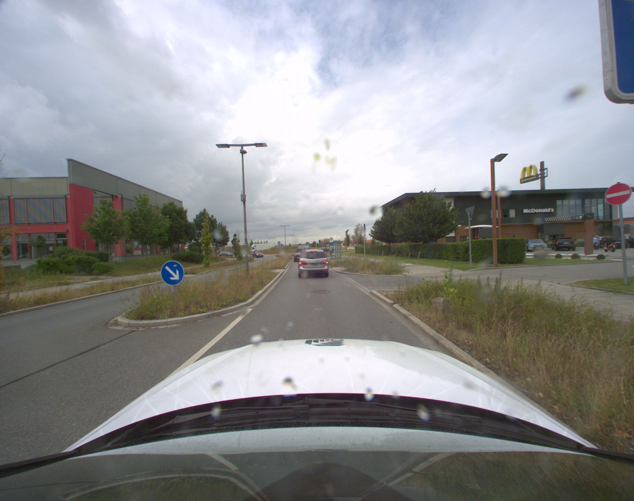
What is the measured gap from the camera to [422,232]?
21466mm

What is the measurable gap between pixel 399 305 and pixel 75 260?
25079 millimetres

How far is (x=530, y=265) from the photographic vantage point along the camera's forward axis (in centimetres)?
1243

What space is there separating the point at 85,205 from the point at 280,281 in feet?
98.2

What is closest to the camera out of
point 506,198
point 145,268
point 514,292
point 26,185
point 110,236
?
point 514,292

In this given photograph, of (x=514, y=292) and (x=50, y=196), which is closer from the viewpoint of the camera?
(x=514, y=292)

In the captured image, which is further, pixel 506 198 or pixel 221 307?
pixel 506 198

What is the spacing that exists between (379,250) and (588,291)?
29.5 metres

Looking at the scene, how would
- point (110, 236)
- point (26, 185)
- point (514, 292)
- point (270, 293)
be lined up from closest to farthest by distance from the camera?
point (514, 292) < point (270, 293) < point (110, 236) < point (26, 185)

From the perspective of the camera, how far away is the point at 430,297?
5698 mm

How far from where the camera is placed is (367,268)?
1488 cm

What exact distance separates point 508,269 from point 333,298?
9693mm

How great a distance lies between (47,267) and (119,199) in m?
16.7

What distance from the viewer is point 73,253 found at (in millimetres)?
22042

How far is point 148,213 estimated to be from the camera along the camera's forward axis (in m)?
26.2

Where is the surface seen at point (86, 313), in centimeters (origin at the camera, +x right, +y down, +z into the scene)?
(-661, 179, 668)

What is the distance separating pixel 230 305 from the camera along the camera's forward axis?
247 inches

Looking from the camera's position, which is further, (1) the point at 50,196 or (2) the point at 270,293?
(1) the point at 50,196

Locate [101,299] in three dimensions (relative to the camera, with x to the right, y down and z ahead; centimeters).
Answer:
(-872, 197, 940)

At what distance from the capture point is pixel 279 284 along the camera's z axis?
10.8m

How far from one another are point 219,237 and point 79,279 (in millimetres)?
33303

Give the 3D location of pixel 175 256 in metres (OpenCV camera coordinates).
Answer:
(-21.26, 1.00, 34.69)

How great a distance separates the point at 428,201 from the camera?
2233cm
